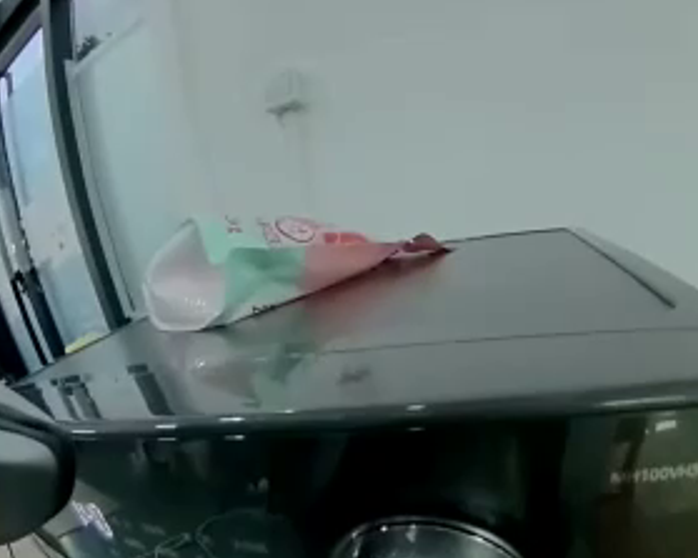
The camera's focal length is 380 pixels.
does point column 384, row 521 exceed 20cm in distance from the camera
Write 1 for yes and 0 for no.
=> 0
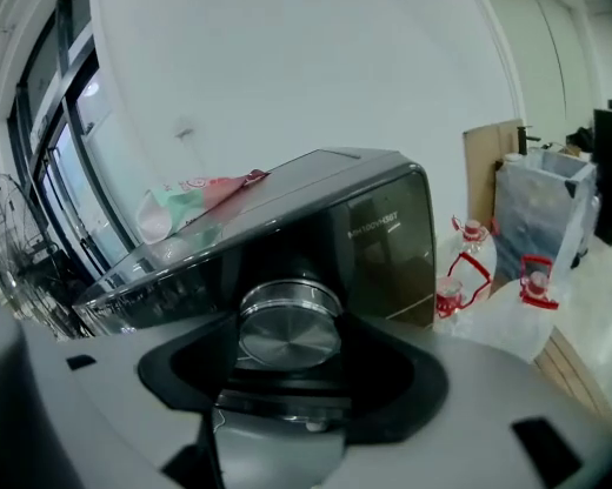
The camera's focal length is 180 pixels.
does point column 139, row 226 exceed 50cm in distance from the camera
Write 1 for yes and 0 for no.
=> 0
